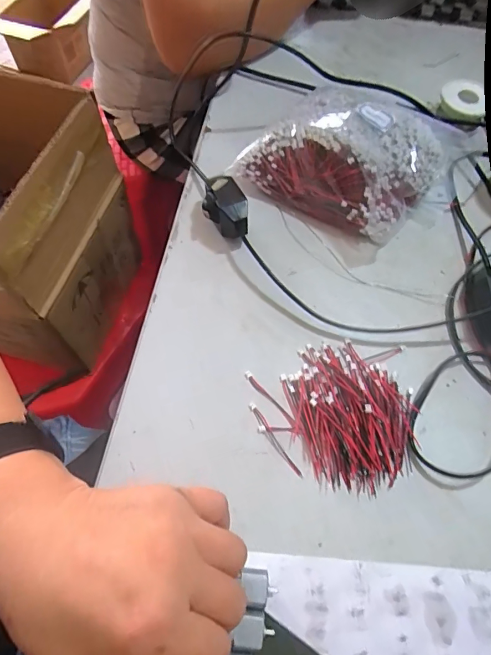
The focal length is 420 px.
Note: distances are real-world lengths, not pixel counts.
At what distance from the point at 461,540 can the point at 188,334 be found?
22.8 cm

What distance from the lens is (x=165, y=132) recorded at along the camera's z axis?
66.0 cm

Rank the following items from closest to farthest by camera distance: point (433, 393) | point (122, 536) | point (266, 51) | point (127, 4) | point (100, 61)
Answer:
1. point (122, 536)
2. point (433, 393)
3. point (266, 51)
4. point (127, 4)
5. point (100, 61)

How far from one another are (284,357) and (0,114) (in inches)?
19.88

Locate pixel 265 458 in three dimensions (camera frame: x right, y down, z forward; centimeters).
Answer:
(1.4, 8.8, 28.6)

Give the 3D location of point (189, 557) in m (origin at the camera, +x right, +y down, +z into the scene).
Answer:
(-0.025, 0.103, 0.191)

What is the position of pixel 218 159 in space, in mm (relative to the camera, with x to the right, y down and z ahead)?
(-27, -167, 423)

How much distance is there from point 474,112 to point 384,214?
0.587 ft

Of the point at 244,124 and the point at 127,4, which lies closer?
the point at 244,124

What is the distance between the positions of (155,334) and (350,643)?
23.1 cm

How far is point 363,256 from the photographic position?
36.4 cm

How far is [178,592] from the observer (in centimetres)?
17.7

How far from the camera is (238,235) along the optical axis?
0.353m

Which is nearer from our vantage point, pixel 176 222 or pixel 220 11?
pixel 176 222

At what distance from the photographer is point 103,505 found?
20.6cm

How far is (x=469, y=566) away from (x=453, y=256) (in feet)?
0.781

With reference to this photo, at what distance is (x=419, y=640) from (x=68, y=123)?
51.3 centimetres

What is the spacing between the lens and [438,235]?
379mm

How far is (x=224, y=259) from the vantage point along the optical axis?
1.166 ft

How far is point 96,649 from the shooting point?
16.9 centimetres

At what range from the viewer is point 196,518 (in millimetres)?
212

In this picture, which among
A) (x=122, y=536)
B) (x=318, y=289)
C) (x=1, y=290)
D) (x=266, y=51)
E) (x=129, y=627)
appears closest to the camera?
(x=129, y=627)

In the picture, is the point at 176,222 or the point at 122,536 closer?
the point at 122,536
